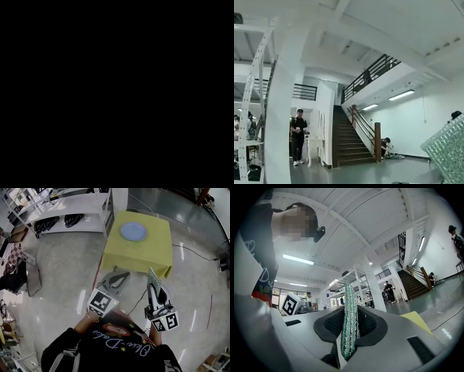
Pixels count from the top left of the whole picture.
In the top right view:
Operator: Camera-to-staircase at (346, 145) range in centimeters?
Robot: 396
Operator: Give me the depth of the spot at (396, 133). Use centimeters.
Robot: 432
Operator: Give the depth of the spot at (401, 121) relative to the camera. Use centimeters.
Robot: 427
